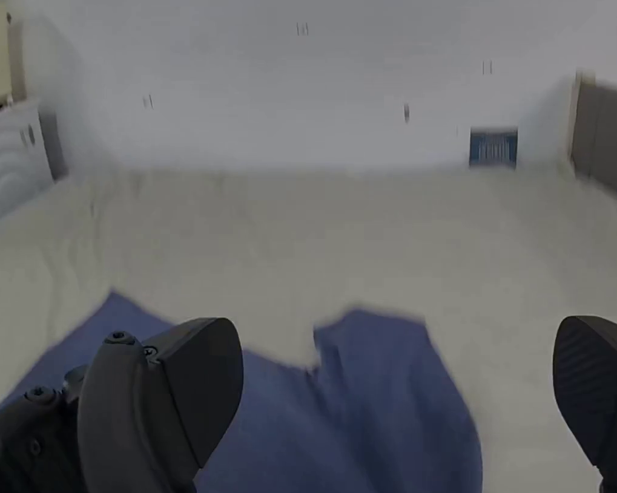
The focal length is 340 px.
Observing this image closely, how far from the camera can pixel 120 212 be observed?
941 millimetres

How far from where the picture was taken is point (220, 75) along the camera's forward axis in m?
1.080

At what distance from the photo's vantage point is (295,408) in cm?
41.2

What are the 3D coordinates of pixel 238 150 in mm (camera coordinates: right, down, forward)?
(-261, -332, 1209)

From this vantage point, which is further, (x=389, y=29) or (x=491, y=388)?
(x=389, y=29)

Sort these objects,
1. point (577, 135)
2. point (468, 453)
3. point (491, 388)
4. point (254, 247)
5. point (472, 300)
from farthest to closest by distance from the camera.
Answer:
point (577, 135) > point (254, 247) > point (472, 300) > point (491, 388) > point (468, 453)

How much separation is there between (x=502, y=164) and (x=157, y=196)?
1.132 metres

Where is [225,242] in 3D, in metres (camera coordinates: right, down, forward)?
(-0.186, -0.003, 0.771)

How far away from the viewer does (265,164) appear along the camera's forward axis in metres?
1.218

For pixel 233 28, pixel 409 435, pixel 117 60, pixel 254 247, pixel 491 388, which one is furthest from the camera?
pixel 117 60

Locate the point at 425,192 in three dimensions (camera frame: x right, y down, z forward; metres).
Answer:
(0.317, -0.144, 0.885)

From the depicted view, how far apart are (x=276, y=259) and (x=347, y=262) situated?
0.143 m

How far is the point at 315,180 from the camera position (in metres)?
1.046

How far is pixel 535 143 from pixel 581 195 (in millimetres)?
373

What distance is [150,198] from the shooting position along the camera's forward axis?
39.95 inches

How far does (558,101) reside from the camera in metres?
0.881

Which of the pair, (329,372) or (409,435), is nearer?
(409,435)

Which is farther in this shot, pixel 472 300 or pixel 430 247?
pixel 430 247

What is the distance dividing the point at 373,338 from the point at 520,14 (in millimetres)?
1066

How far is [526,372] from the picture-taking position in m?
0.382

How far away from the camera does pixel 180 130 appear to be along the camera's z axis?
1.219 m

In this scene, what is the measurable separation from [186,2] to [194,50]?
177 millimetres

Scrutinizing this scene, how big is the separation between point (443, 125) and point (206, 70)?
85.0 cm
